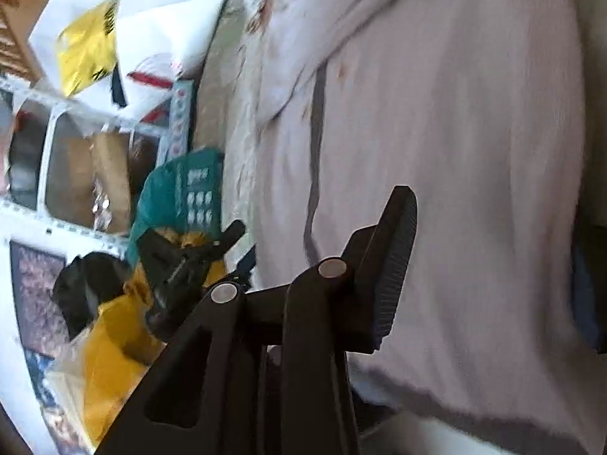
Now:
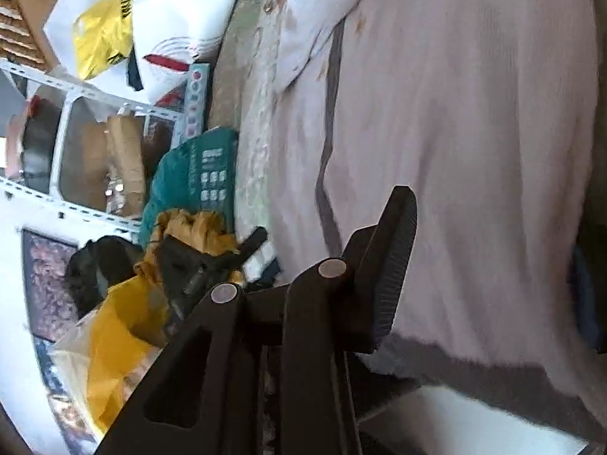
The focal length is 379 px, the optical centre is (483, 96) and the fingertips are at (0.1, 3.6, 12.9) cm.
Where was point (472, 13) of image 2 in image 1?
[459, 76]
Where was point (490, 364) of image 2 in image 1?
[482, 416]
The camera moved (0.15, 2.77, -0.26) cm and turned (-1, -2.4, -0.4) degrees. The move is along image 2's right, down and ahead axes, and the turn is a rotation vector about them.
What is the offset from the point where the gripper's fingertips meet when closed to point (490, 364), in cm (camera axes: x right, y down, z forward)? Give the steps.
Match in image 1: (482, 416)
Lens distortion: too large to triangulate
Estimated depth ≈ 11.7 cm
Right of the camera ≈ 0.3 cm
Down from the camera ≈ 10.1 cm
Offset = (right, down, depth) - fingertips = (0.3, 10.1, 11.7) - (0.1, 3.6, 12.9) = (0.2, 6.5, -1.2) cm
Between the fingers? no
